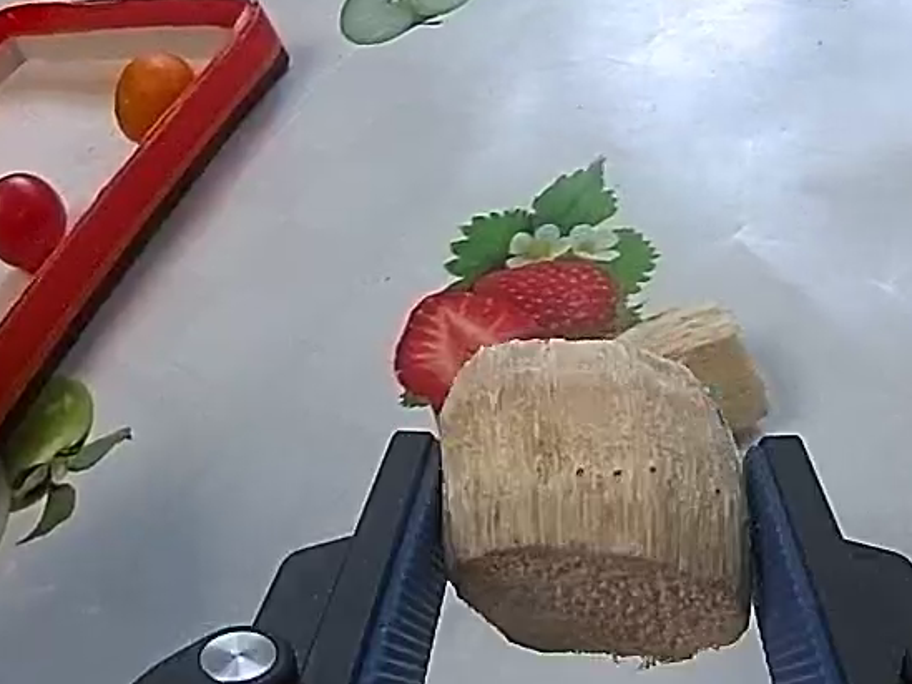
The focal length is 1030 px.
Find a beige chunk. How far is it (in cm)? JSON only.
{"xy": [595, 512], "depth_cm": 10.0}
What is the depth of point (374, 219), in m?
0.30
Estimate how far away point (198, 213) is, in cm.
32.8
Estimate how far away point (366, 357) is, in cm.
26.2
